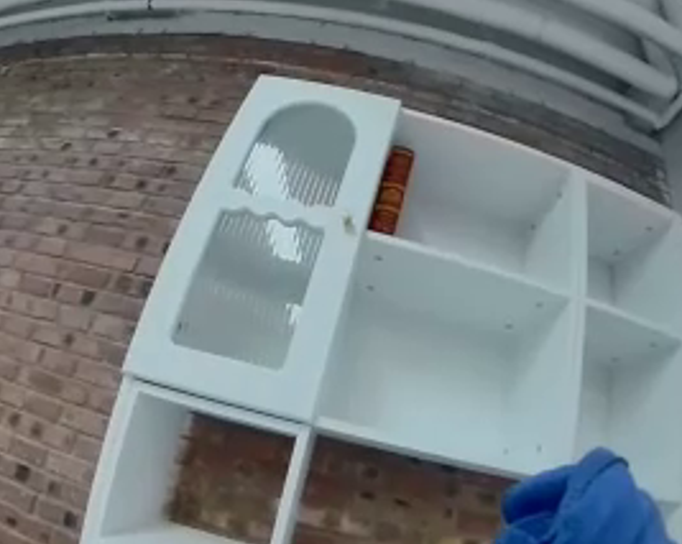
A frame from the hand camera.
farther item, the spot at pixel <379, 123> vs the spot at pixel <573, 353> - The spot at pixel <379, 123>.
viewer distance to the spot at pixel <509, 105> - 133.9 cm.
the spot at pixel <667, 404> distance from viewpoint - 60.1 cm.
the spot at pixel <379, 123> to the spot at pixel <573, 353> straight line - 56.9 cm.
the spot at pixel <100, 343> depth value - 89.4 cm.
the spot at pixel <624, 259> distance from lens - 90.4 cm.
